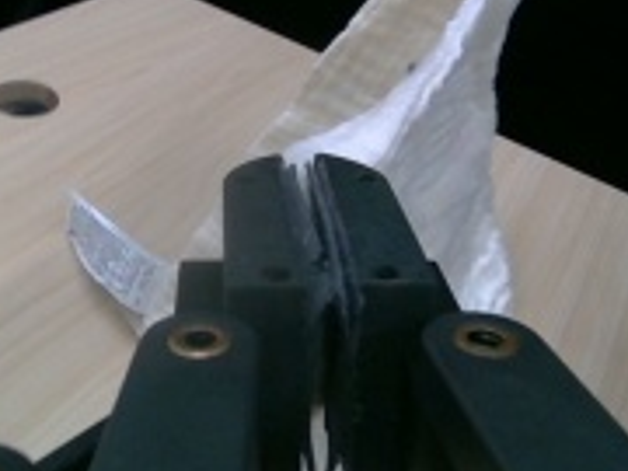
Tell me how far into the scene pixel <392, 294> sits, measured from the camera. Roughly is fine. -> Approximately 8 centimetres
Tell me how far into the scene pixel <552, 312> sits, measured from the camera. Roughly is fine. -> Approximately 48 centimetres
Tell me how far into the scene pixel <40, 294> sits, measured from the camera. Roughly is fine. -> Approximately 38 centimetres
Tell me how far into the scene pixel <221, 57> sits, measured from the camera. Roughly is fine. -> Approximately 62 centimetres
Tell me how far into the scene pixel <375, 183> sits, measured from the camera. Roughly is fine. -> Approximately 10 centimetres
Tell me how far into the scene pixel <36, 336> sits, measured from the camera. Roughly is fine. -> Approximately 36 centimetres
